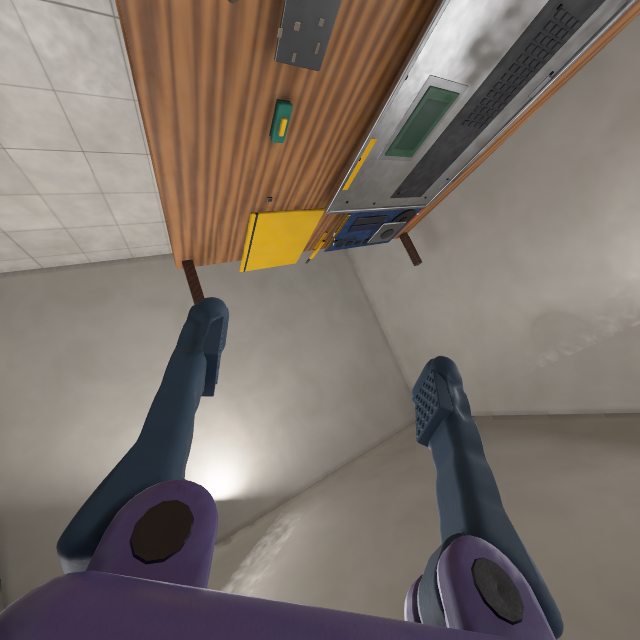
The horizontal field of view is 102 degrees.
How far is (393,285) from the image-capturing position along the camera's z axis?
2.74 metres

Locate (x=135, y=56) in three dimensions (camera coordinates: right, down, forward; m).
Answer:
(-0.431, -0.615, 0.602)

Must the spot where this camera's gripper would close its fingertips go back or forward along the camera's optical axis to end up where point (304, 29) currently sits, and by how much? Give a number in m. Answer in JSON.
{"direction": "forward", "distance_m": 0.504}

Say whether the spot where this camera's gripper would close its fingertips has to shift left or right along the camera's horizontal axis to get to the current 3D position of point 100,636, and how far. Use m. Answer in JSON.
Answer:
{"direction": "left", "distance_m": 0.026}

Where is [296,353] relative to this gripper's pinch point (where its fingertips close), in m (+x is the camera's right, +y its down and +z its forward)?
(-0.237, 0.318, 2.432)

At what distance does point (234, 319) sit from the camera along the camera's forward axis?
2453 millimetres

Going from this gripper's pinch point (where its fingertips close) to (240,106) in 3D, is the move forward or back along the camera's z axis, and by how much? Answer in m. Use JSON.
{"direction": "forward", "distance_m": 0.651}

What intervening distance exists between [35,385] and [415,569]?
252.2 centimetres

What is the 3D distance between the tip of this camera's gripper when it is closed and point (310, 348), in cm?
252.3

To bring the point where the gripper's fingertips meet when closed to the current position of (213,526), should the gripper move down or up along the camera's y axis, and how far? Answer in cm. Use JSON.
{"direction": "down", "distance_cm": 2.2}

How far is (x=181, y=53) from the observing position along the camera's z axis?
0.63 metres

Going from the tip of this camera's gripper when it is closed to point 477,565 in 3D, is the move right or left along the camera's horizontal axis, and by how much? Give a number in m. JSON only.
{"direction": "right", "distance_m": 0.029}

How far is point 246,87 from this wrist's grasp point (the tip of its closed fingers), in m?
0.94

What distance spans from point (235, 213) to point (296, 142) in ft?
1.38

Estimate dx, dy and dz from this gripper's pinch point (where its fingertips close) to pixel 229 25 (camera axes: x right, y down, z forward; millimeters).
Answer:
(-218, -715, 478)

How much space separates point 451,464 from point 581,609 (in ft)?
3.78

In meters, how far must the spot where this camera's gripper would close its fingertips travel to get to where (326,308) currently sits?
2.75

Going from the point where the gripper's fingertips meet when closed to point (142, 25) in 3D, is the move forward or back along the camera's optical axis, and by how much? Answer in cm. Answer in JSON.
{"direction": "forward", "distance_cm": 42.7}

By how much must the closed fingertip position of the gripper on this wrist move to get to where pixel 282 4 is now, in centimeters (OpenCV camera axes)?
(-9.3, -76.6, 47.8)

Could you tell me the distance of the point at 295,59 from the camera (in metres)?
0.69
